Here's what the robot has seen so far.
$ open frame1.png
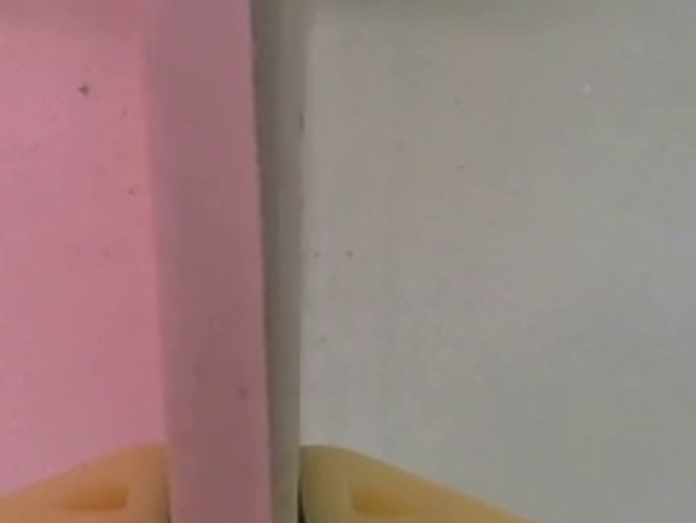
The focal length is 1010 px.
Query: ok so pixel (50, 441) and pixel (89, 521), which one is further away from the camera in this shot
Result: Looks like pixel (50, 441).
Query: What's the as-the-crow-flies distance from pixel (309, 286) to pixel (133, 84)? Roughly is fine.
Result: Estimated: 4 centimeters.
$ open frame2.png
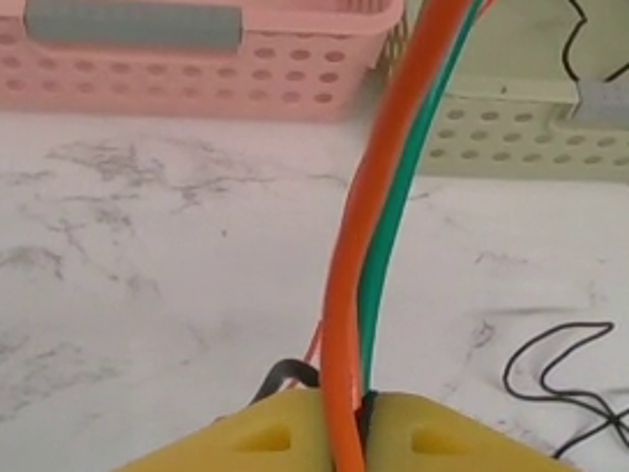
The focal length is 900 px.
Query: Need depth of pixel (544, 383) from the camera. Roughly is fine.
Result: 37 centimeters, roughly.
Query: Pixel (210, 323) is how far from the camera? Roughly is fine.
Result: Approximately 37 centimeters.
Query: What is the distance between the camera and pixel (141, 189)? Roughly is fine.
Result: About 39 centimeters.
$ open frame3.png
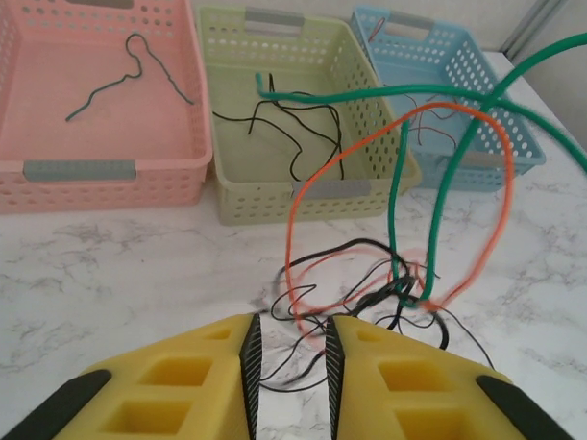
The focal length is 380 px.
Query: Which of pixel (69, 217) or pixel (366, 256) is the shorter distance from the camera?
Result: pixel (69, 217)
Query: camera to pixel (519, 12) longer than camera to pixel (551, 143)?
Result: Yes
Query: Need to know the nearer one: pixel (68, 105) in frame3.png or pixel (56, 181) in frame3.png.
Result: Pixel (56, 181) in frame3.png, it seems.
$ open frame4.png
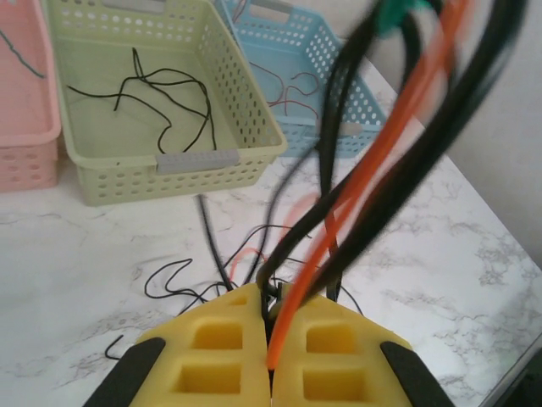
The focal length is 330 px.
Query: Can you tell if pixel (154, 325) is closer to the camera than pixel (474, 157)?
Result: Yes
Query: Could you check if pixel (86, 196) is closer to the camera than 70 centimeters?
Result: Yes
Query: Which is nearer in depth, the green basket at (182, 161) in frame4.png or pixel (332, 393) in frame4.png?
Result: It looks like pixel (332, 393) in frame4.png is nearer.
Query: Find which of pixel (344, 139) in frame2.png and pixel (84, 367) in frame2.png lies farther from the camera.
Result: The more distant is pixel (344, 139) in frame2.png.
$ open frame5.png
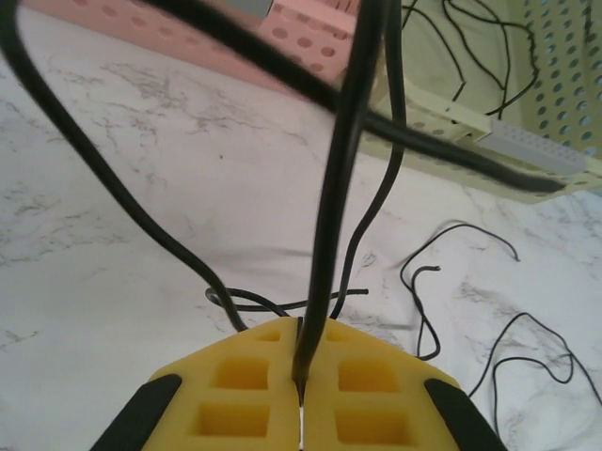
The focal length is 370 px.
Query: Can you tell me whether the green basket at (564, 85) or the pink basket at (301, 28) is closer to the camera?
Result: The pink basket is closer.
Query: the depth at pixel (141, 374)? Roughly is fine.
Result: About 18 centimeters.
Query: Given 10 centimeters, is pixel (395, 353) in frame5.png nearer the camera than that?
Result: Yes
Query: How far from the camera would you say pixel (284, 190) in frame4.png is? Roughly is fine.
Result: Looks like 44 centimeters.
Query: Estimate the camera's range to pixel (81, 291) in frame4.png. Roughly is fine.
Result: 28 centimeters or so.
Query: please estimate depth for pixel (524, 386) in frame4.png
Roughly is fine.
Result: That's 41 centimeters.
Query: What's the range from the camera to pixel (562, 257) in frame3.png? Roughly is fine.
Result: Somewhere near 50 centimeters.
